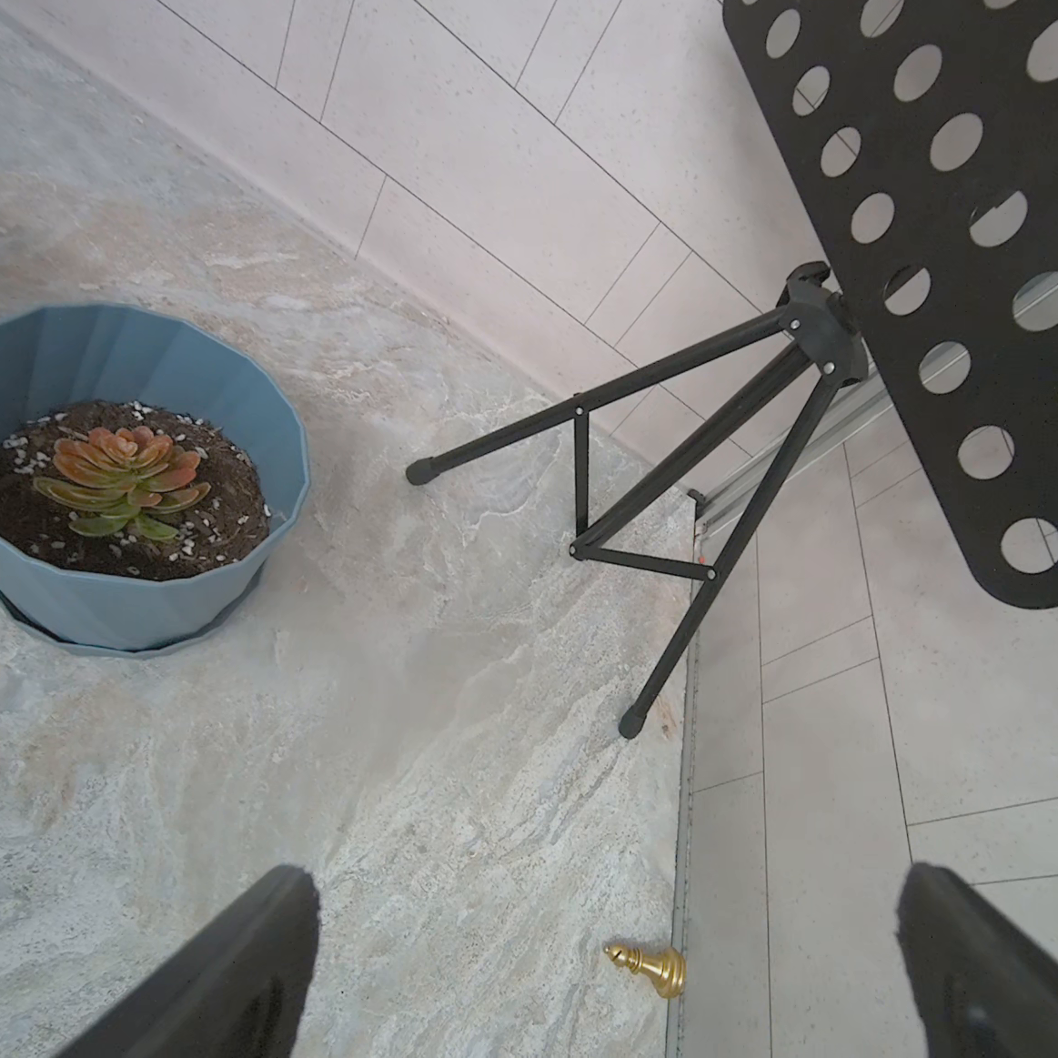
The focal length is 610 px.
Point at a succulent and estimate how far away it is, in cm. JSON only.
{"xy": [130, 472], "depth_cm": 29.7}
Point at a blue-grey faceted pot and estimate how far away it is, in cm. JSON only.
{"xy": [45, 358], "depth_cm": 29.1}
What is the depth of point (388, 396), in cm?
53.0
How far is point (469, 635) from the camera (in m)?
0.47
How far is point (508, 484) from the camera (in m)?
0.57
